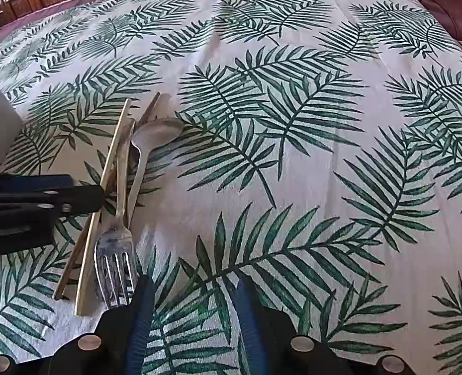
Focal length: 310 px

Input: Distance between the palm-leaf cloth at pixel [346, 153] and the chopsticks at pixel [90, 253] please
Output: 0.20m
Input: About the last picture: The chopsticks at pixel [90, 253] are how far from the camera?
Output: 0.19m
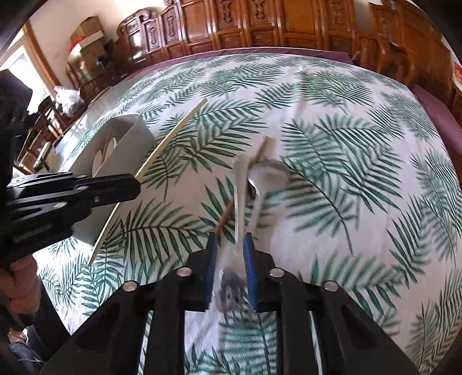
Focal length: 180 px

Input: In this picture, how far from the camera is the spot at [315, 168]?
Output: 0.18m
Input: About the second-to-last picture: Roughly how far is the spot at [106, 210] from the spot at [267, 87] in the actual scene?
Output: 0.18m
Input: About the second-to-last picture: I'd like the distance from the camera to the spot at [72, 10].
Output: 0.56m
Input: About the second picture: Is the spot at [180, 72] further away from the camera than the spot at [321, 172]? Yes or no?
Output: yes
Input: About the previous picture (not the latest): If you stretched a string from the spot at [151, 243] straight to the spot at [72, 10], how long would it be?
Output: 0.66m
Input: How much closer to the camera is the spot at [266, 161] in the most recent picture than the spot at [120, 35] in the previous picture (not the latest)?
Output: 0.20m
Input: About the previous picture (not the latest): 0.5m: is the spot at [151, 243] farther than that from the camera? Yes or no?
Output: no
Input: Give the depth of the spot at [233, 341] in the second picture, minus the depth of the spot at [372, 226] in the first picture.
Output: -0.07m
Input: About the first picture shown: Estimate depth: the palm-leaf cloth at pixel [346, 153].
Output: 0.22m
